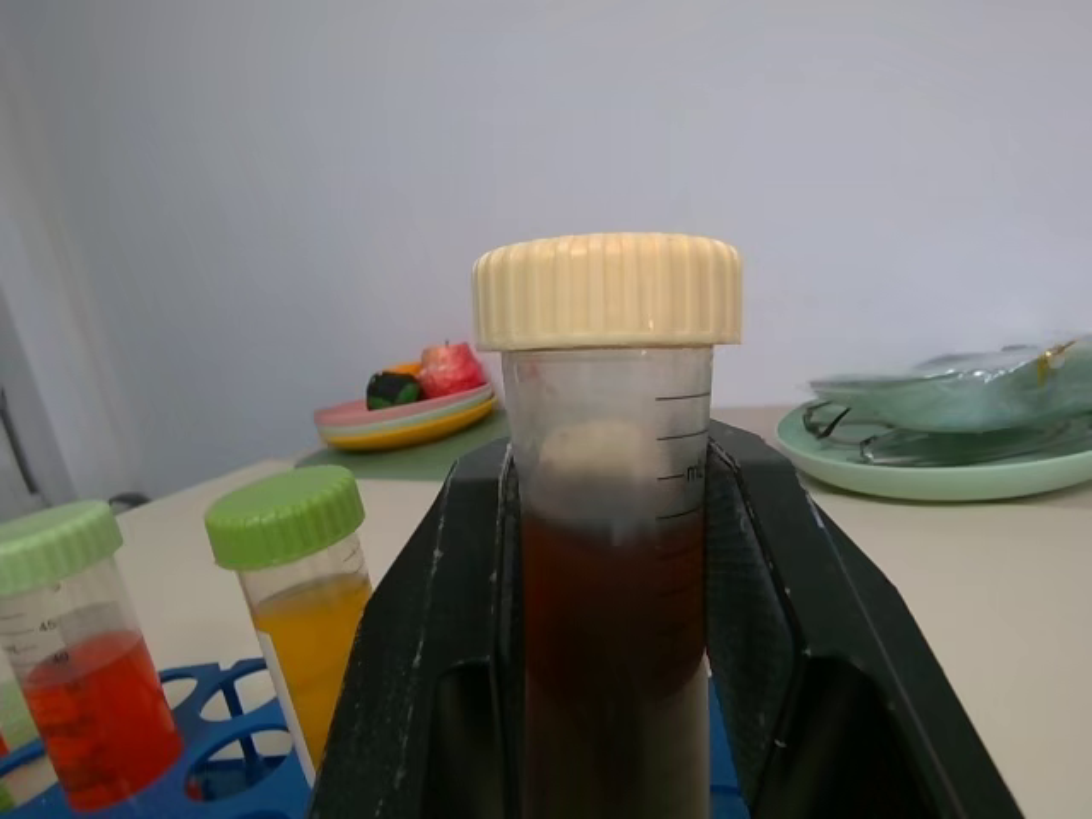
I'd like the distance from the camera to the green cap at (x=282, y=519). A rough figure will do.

14 cm

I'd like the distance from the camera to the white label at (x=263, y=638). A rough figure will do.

15 cm

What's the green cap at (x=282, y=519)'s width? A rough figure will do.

3 cm

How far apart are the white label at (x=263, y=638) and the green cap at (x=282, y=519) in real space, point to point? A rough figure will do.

3 cm

